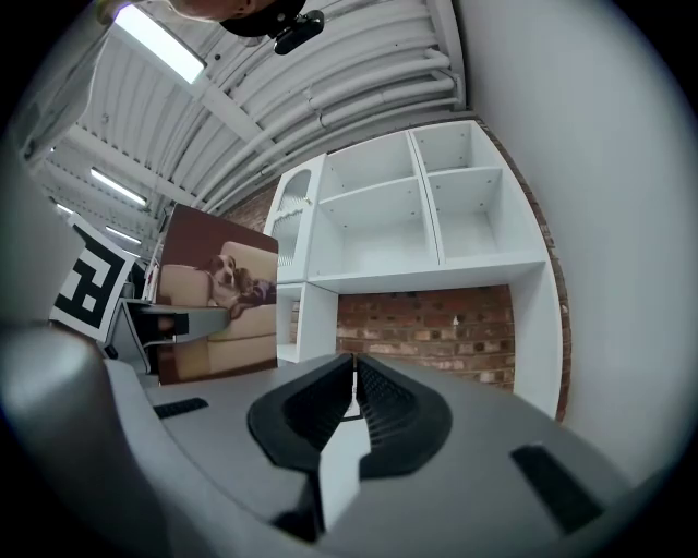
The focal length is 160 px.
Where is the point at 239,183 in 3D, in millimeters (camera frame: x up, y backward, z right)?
(1069, -1579, -1340)

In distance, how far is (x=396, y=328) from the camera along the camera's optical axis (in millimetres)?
657

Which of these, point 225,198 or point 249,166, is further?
point 225,198

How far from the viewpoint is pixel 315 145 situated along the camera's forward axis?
1197 millimetres

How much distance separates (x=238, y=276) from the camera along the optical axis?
7.22 inches

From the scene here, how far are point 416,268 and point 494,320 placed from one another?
45.0 cm

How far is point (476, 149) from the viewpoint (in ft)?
1.612

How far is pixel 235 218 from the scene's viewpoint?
5.694 feet

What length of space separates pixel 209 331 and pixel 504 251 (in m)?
0.773

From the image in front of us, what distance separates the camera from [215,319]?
141mm

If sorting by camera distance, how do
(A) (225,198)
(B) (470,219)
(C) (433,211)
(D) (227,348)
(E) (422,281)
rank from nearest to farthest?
1. (D) (227,348)
2. (C) (433,211)
3. (E) (422,281)
4. (B) (470,219)
5. (A) (225,198)

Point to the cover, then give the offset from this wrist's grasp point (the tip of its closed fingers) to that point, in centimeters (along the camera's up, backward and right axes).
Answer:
[217,294], offset (2.9, -5.1, -14.8)

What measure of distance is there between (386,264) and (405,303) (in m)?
0.184

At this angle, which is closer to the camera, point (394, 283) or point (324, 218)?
point (394, 283)

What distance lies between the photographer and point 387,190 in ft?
1.746

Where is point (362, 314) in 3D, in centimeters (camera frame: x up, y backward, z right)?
(-18.4, -73.2, 4.5)

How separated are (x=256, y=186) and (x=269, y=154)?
0.591 metres

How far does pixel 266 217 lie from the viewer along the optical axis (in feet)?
4.463
